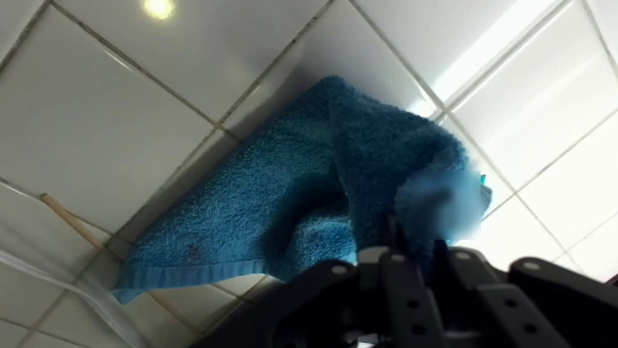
### depth of the surface at (135, 196)
(A) 11.5in
(B) 5.2in
A

### From the camera, how far is the surface at (203, 206)?
(A) 6.6in
(B) 11.4in
B

### How far does the surface at (546, 209) sit from the surface at (203, 206)?
(A) 11.6in
(B) 5.8in
(C) 2.9in
A

### Find which of the surface at (546, 209) and the surface at (39, 166) lies farther from the camera.
(A) the surface at (546, 209)
(B) the surface at (39, 166)
A

### Checking: how far is the surface at (382, 274) from my camera right now?
(A) 4.5in
(B) 3.1in
(C) 6.6in
(D) 2.1in
A

### Along the viewing direction, how far away is the surface at (55, 13)?
(A) 20.7in
(B) 13.6in
(C) 9.0in
(D) 31.4in
C

